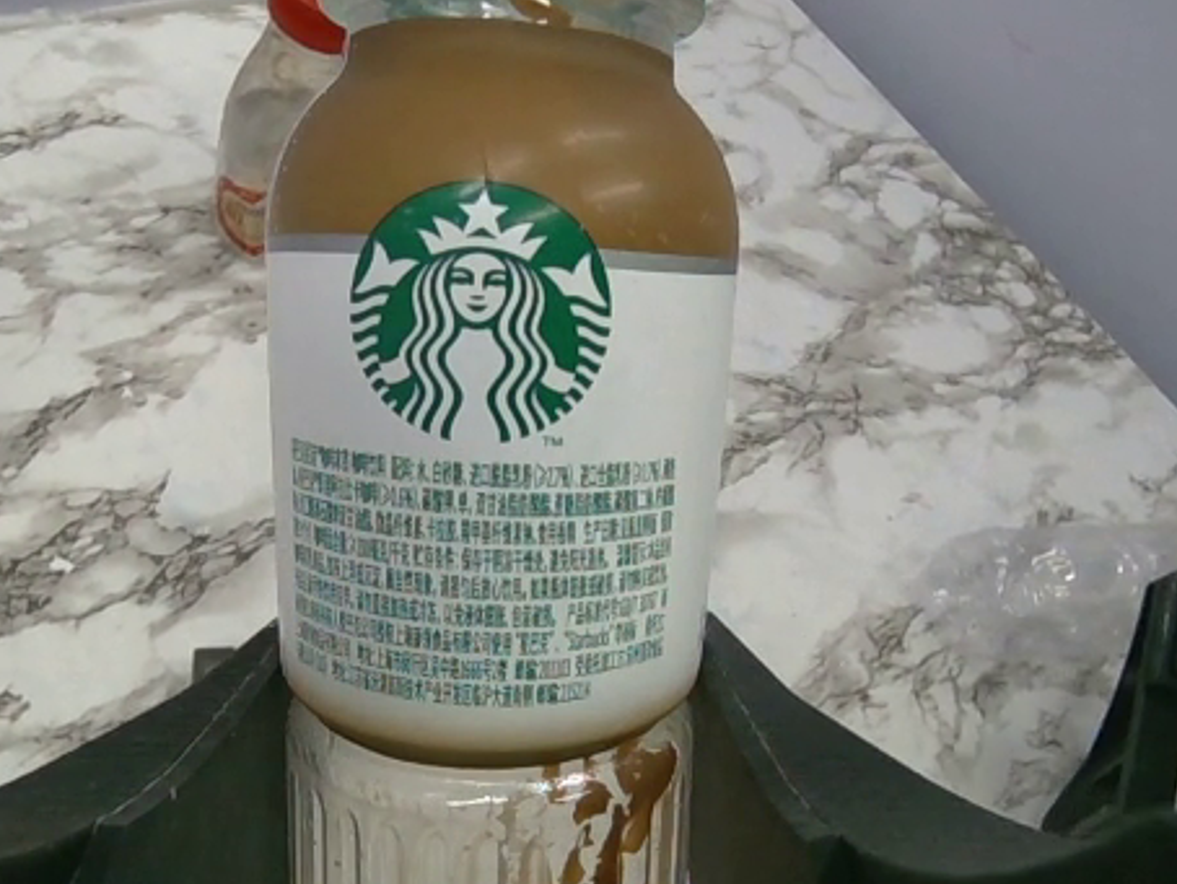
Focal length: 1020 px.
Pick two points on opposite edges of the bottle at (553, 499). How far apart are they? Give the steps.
True span ≈ 4.7 cm
Edge pixels: (278, 499), (716, 499)
Span in the image = 716 - 278 = 438 px
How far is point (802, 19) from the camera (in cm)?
77.8
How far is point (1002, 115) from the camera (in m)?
0.730
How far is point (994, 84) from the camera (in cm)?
72.6
